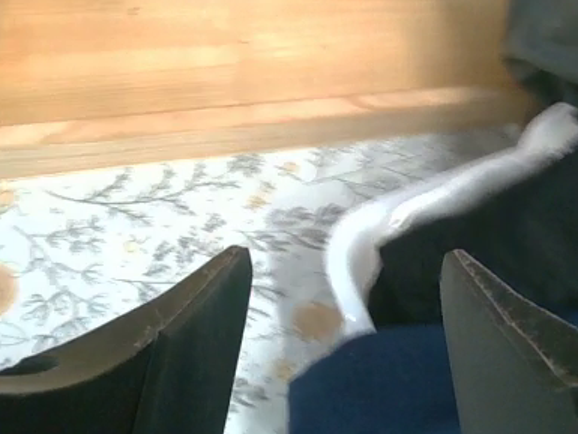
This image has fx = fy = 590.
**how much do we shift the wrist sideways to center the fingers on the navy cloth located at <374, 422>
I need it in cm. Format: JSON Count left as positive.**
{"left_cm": -1.4}

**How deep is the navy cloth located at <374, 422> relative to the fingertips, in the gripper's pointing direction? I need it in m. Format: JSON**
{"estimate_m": 0.009}

